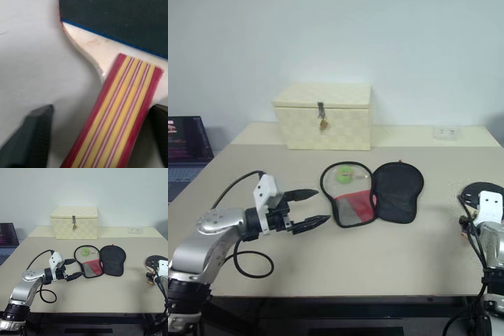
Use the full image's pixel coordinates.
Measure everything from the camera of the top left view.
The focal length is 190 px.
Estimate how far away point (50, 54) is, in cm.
12.6
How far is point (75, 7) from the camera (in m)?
0.135
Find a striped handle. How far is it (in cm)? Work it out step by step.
Position in the image: (114, 122)
Opposite edges: (84, 126), (130, 150)
Size in the image = √((130 - 84)² + (150 - 126)²) = 52 px
True size ≈ 2.3 cm
Depth = focal length × true size / size in the image = 190 × 2.3 / 52 = 8.4 cm
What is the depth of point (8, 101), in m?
0.114
